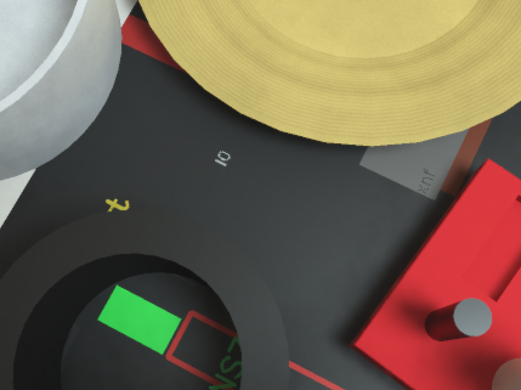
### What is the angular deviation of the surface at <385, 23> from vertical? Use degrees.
90°

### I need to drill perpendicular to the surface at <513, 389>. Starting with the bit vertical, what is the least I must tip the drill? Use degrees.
90°

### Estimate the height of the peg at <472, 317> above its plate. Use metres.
0.043 m

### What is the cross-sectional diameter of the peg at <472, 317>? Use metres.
0.012 m

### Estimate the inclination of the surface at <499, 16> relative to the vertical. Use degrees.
69°

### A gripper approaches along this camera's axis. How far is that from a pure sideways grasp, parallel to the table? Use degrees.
75°

